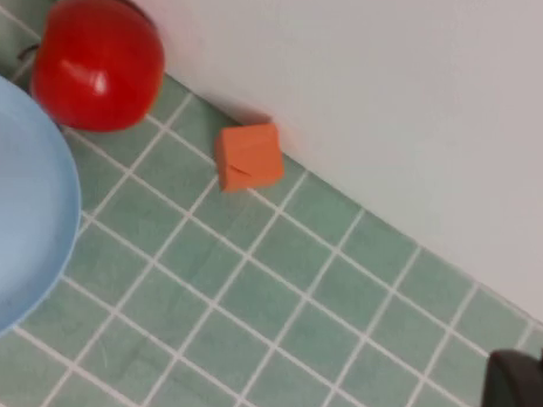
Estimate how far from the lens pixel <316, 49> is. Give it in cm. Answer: roughly 37.4 cm
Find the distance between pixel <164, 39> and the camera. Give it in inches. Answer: roughly 18.1 in
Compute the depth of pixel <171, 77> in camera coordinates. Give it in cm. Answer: roughly 50.5 cm
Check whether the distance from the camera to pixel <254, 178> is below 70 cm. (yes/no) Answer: yes
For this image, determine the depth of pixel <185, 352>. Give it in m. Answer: roughly 0.452 m
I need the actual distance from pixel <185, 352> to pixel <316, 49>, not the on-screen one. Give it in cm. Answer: roughly 20.9 cm
